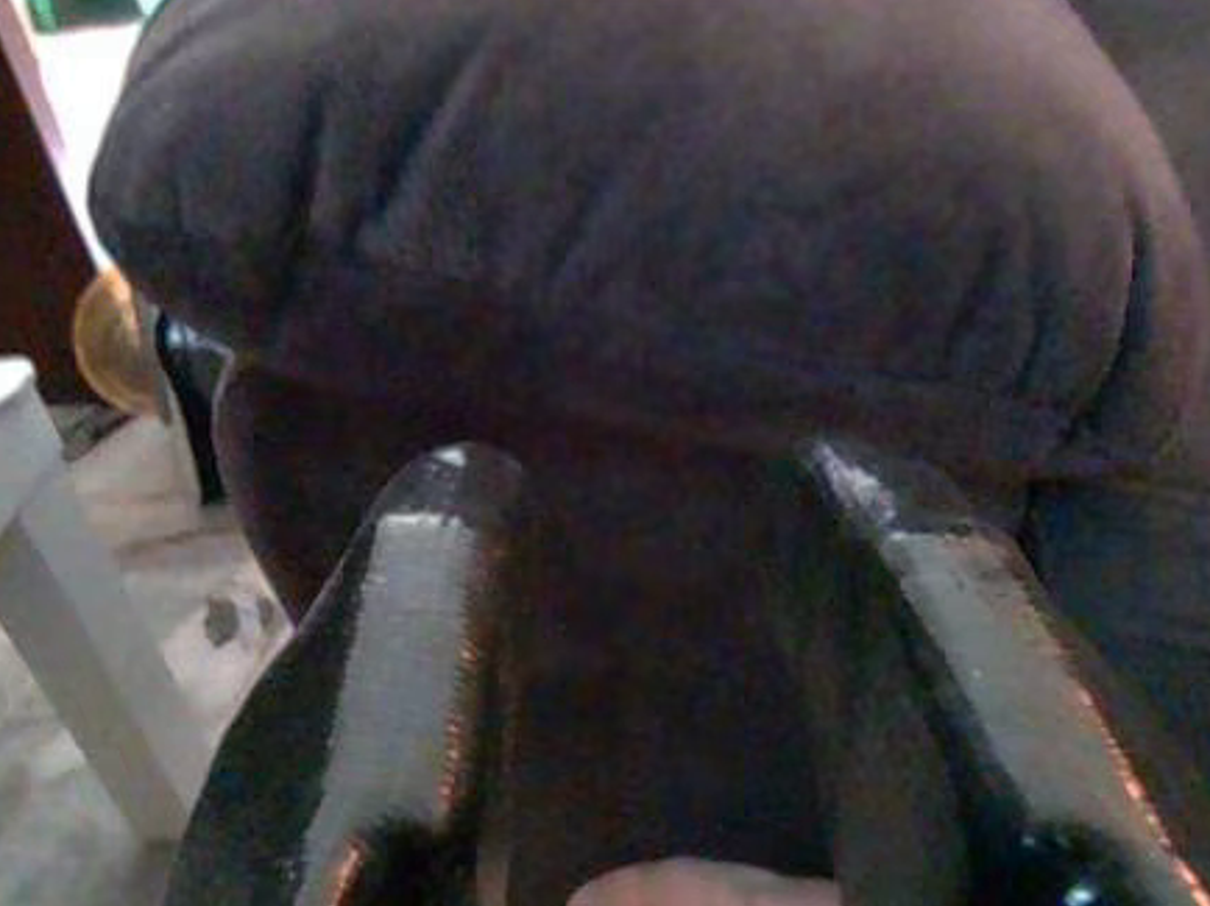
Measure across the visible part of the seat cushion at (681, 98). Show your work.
Actual size ≈ 22.6 cm
Edge pixels: (148, 26), (1167, 164)
Apparent size = √((1167 - 148)² + (164 - 26)²) = 1028 px
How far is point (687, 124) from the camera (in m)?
0.217
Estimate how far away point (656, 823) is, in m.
0.364
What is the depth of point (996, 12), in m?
0.247
